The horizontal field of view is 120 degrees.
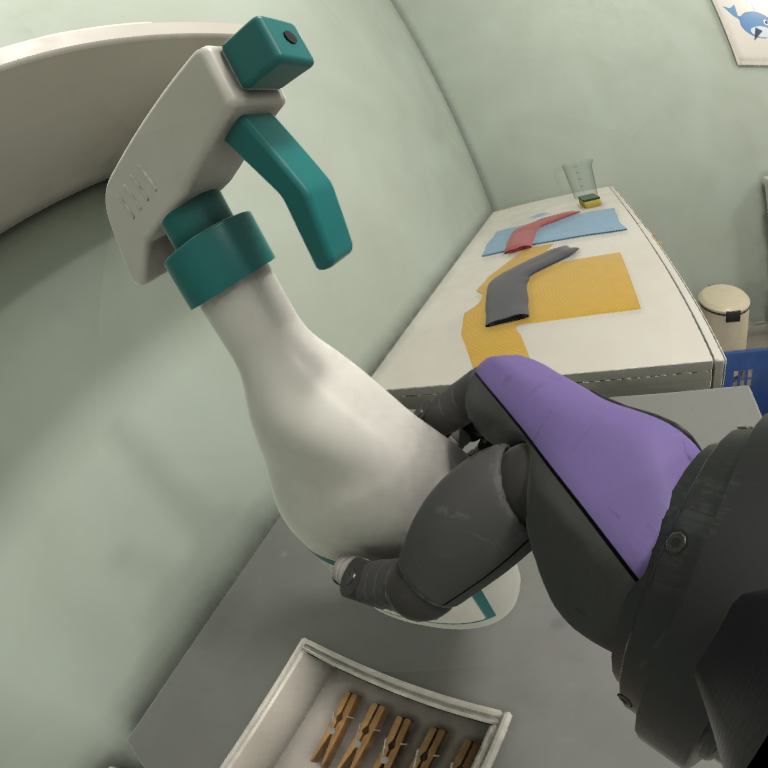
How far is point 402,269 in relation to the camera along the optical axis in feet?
2.705

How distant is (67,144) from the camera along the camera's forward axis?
179 mm

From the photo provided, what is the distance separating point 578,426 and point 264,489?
47.9cm

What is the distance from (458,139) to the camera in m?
1.321

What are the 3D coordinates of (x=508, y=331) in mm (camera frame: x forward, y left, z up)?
(587, -209, 88)

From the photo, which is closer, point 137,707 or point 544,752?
point 544,752

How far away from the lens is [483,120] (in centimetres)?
128.1

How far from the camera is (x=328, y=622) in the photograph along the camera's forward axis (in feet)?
0.968

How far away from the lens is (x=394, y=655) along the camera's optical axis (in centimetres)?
24.5

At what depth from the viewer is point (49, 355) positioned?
0.261 meters

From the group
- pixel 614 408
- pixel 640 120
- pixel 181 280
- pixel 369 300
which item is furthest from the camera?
pixel 640 120

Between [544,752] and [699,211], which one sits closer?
[544,752]

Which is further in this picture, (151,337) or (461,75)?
(461,75)

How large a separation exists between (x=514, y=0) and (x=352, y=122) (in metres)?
1.140

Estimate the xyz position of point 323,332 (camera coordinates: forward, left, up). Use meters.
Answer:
(0.600, 0.101, 0.086)

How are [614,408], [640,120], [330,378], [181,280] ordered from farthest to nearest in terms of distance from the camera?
[640,120] > [330,378] > [181,280] > [614,408]

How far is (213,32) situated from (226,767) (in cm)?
56.1

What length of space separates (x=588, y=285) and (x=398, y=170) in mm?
577

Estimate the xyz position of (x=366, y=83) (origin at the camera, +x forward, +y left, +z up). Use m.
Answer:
(0.774, 0.048, 0.829)

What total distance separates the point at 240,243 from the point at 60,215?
15.03 inches

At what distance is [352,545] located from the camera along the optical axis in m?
0.136

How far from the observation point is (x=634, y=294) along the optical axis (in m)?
0.502

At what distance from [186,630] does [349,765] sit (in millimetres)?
284
